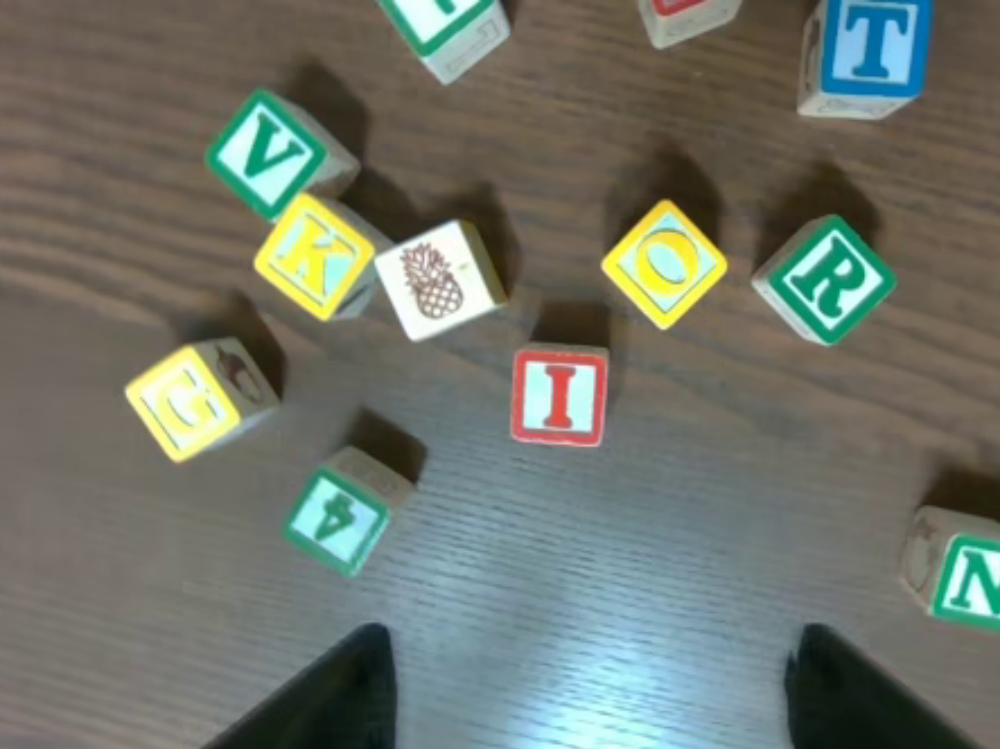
1. Tell me the along-axis distance from the gripper's tips to the yellow-faced cube at (x=662, y=262). In cm, please.
15.4 centimetres
2. gripper has to go left to reach the yellow-faced cube at (x=662, y=262)?
no
3. gripper has to go left to reach the yellow block at (x=317, y=256)?
yes
4. How far ahead of the fingertips, along the gripper's axis, is the yellow block at (x=317, y=256)? In cm, please.
16.0 centimetres
5. Camera frame question: should the TCP go up or down to point at the yellow block at (x=317, y=256)?
up
